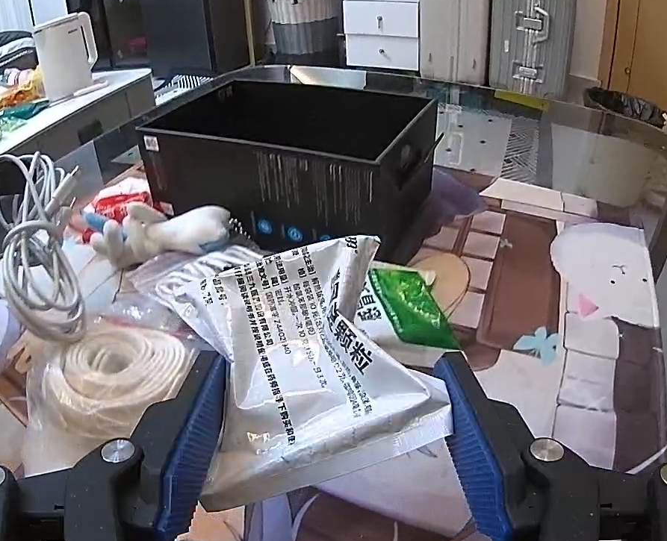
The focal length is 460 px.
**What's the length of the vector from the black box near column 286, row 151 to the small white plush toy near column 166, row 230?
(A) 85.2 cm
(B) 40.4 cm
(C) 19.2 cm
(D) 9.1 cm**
(D)

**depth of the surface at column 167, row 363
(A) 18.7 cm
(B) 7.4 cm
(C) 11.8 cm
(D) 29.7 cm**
(A)

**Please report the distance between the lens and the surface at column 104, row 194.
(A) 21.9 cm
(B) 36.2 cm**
(B)

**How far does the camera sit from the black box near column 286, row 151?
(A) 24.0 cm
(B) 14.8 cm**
(A)

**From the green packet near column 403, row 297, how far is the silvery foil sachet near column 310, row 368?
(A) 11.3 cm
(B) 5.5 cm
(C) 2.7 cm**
(A)

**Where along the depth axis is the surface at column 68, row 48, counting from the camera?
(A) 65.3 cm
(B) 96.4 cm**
(B)

